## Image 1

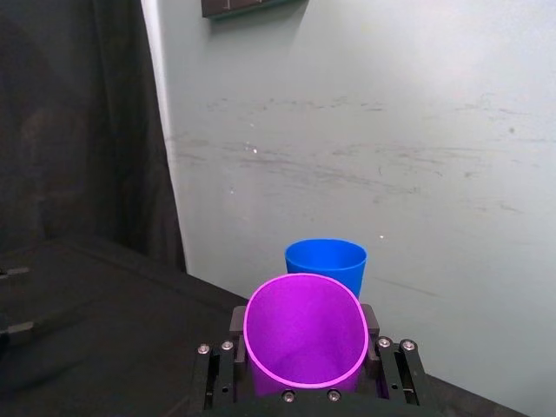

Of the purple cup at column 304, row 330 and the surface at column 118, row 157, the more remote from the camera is the surface at column 118, row 157.
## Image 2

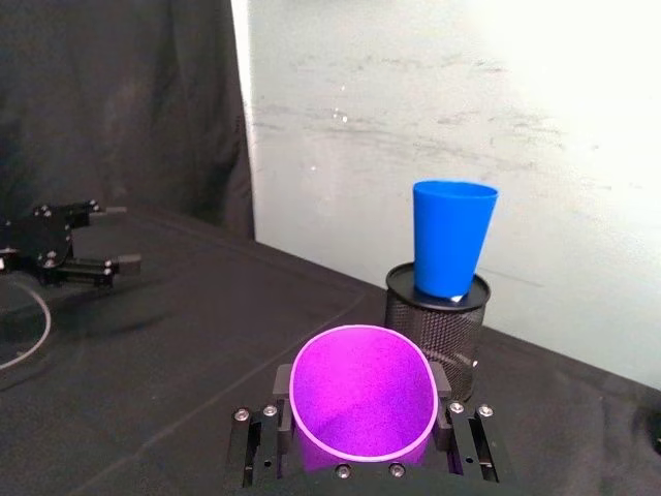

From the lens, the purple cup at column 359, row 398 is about 17.3 centimetres away.
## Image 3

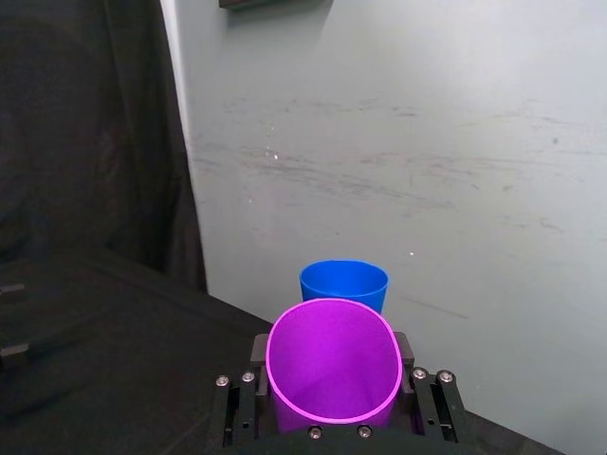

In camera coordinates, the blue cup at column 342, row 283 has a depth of 30.2 centimetres.
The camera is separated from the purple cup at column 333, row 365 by 17.4 centimetres.
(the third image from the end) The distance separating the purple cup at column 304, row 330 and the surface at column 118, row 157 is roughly 84.2 centimetres.
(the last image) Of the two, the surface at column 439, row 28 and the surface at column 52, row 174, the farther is the surface at column 52, row 174.
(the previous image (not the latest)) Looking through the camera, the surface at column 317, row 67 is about 85.0 centimetres away.
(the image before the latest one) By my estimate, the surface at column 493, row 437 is 12.9 centimetres from the camera.
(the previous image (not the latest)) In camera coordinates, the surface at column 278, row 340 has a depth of 42.2 centimetres.
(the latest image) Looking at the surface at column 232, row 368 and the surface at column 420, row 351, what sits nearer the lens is the surface at column 232, row 368.
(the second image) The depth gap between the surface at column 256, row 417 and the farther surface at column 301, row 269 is 44.8 centimetres.
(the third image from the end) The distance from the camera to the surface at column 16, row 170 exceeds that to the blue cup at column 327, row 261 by 42.6 centimetres.
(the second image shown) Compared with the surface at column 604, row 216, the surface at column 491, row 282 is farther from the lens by 14.4 centimetres.
